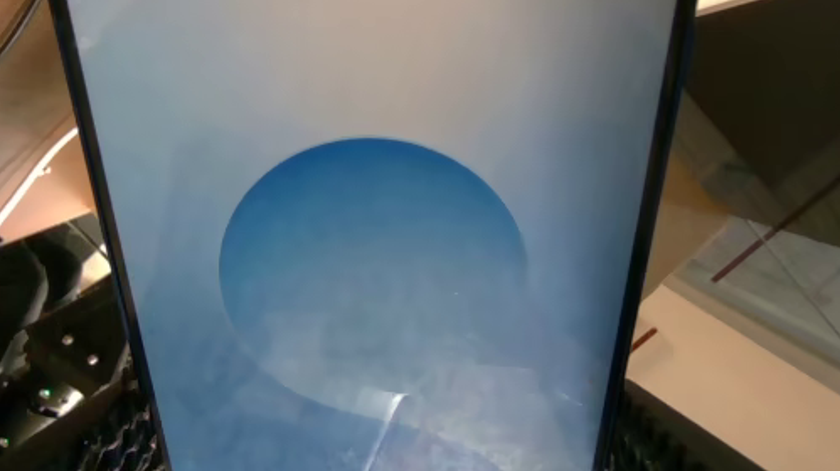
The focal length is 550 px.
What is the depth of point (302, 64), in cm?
6.9
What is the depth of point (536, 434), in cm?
9.0
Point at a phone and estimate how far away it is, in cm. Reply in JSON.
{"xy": [374, 83], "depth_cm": 6.9}
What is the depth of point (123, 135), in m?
0.072
